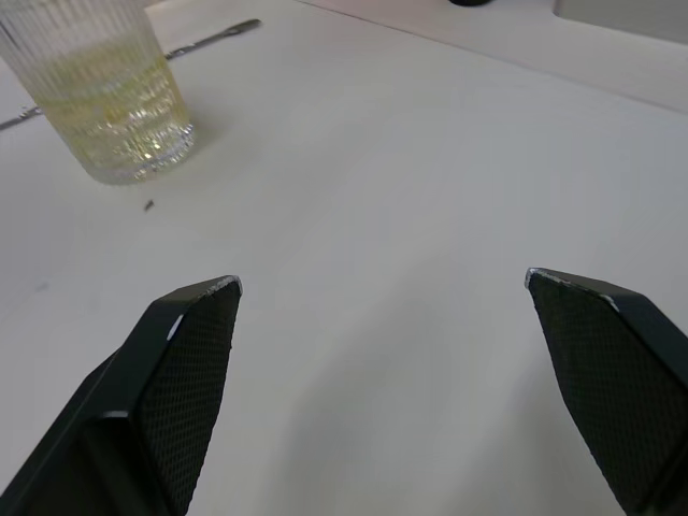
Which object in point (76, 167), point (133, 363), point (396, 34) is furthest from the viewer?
point (396, 34)

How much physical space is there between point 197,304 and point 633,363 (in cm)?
7.2

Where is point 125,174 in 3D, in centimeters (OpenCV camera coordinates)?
(-12.3, -4.6, 23.6)

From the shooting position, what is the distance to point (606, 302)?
0.235 ft

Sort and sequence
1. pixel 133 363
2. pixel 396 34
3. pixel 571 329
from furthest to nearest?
pixel 396 34
pixel 571 329
pixel 133 363

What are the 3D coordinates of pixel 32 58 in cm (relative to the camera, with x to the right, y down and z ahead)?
(-13.8, -8.8, 18.5)

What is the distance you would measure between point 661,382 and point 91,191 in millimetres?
258

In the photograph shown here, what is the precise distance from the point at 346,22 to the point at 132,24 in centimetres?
19.2

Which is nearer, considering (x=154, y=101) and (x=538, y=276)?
(x=538, y=276)

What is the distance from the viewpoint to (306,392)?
0.414 feet

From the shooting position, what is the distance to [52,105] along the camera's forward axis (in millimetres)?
204

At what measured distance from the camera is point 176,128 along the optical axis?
239 mm

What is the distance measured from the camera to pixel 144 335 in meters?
0.07

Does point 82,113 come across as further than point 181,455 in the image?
Yes

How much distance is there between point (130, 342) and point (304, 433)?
0.209ft

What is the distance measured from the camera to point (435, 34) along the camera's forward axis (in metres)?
0.31

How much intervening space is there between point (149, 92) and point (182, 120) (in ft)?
0.09

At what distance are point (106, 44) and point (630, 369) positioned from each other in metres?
0.23

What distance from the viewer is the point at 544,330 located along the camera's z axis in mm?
97

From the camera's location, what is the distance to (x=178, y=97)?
0.782 feet

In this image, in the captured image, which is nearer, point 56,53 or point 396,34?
point 56,53

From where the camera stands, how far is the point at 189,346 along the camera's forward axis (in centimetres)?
7.0

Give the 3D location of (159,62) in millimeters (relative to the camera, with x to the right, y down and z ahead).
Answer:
(-96, -101, 218)
